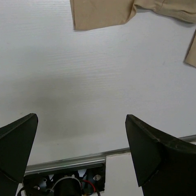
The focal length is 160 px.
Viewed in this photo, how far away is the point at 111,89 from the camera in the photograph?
0.330 m

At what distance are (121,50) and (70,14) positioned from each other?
11.1cm

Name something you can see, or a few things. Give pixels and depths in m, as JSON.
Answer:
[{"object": "beige shirt", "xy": [101, 12], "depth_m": 0.267}, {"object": "metal rail", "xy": [81, 157], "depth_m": 0.380}]

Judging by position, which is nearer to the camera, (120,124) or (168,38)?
(168,38)

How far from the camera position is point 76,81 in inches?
12.03

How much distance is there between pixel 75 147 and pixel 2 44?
0.253 metres

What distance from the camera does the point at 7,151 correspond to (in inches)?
3.60

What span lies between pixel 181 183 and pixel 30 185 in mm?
401

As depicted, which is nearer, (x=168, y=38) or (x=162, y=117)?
(x=168, y=38)

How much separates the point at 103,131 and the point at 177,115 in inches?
7.44

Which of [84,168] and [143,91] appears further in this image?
[84,168]

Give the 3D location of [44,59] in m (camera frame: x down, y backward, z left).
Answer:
(-0.067, -0.275, 0.095)

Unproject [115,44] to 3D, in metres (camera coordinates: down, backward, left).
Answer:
(-0.098, -0.297, -0.031)

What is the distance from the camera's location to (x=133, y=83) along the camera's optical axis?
337mm

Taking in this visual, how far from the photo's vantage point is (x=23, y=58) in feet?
0.872

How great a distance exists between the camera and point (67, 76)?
297 millimetres

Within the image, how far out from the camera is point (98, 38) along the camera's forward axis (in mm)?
286

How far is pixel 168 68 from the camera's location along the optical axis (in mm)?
344
